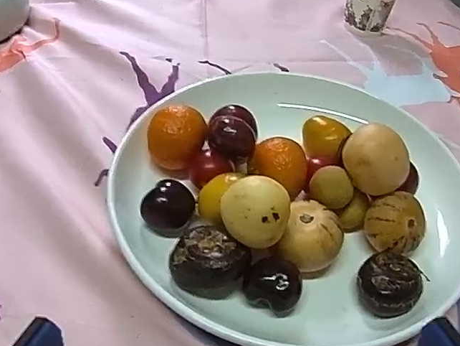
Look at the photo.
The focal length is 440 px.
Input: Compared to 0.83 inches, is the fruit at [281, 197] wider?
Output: Yes
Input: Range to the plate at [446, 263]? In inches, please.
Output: Approximately 10.6 inches
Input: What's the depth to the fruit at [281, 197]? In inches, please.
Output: Approximately 9.4 inches
